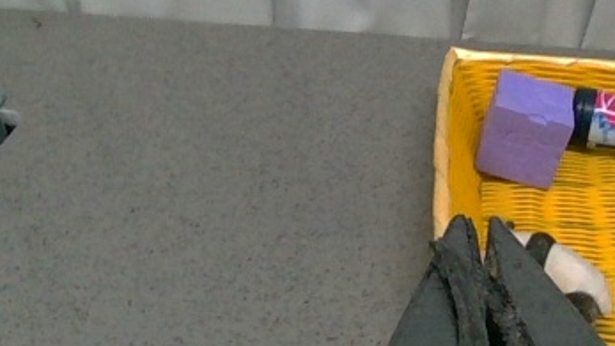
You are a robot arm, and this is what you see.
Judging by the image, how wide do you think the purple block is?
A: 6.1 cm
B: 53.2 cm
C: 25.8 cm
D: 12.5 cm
A
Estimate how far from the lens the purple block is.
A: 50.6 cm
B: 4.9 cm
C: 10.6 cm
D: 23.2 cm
A
